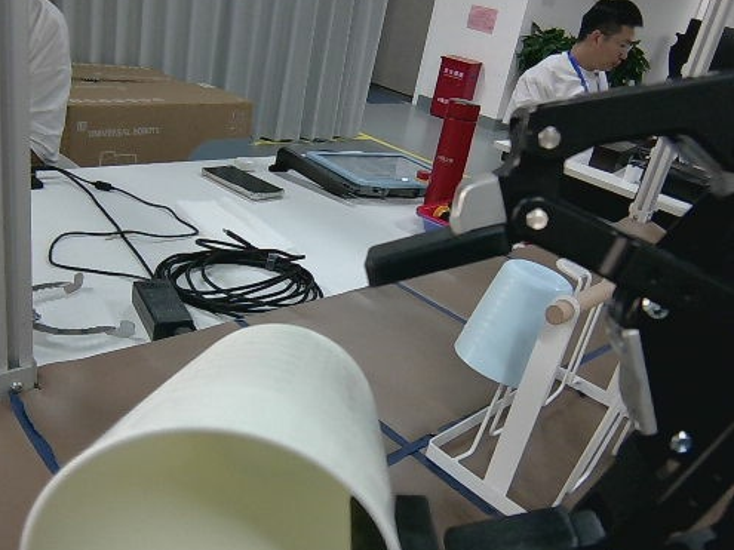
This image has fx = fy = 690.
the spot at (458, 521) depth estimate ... 50 cm
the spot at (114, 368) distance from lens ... 58 cm
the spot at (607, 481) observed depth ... 20 cm
